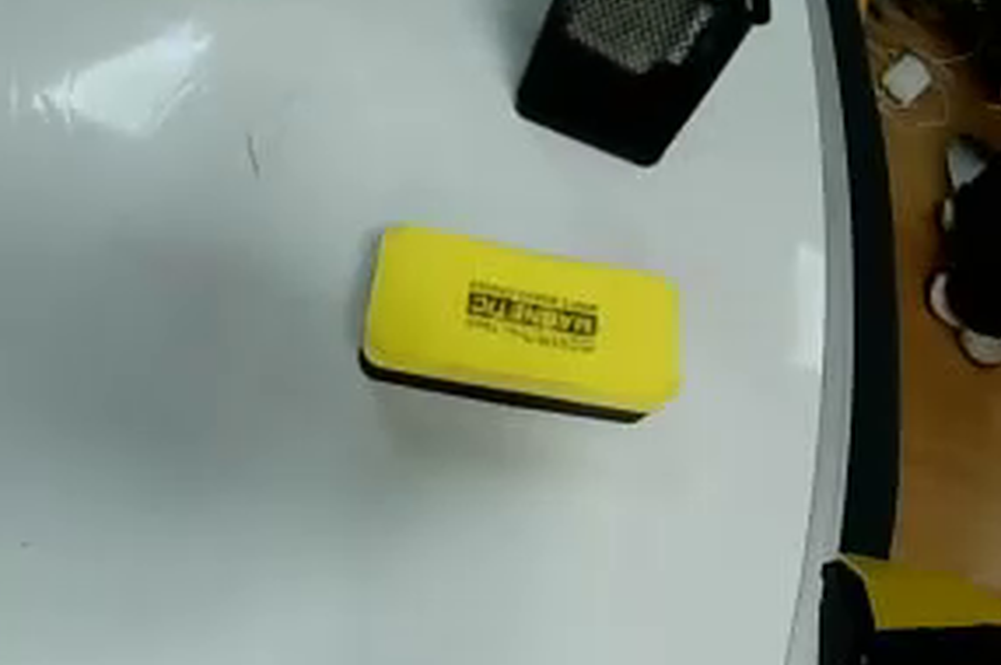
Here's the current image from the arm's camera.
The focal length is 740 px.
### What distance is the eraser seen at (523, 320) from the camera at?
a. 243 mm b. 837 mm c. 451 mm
a.

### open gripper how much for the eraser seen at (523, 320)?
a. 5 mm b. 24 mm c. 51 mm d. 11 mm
c.

